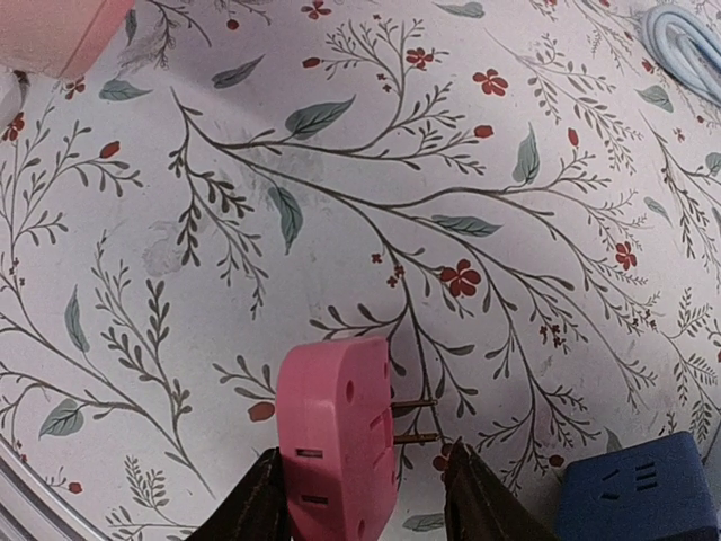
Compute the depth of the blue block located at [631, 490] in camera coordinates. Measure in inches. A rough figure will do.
I'd estimate 4 in.

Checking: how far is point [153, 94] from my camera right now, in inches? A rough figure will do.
Looks like 6 in.

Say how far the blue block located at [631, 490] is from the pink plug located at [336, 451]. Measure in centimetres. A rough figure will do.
Approximately 11 cm.

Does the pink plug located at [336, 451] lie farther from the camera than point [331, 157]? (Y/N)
N

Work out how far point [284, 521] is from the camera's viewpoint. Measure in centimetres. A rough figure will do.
8 cm from the camera.

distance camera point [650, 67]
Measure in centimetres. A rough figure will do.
Roughly 17 cm from the viewpoint.

